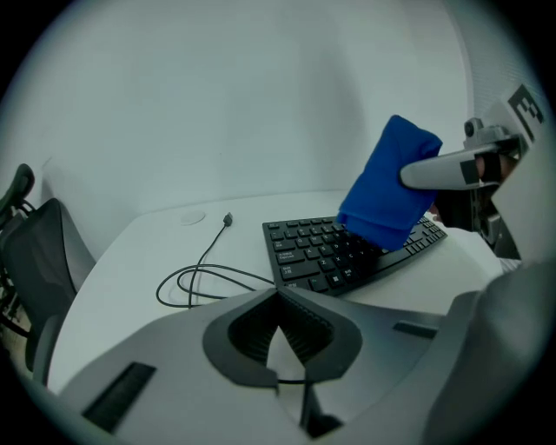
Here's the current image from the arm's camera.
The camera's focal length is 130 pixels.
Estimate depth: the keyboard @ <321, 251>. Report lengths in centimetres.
16.0 centimetres, roughly.

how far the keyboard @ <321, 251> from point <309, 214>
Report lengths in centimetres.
Looks like 14.7 centimetres.

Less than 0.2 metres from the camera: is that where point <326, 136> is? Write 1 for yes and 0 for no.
0

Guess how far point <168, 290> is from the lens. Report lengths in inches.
Looks like 5.3 inches.

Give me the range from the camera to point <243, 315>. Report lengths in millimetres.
Around 62 millimetres.

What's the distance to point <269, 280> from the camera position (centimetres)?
Its depth is about 15.9 centimetres.

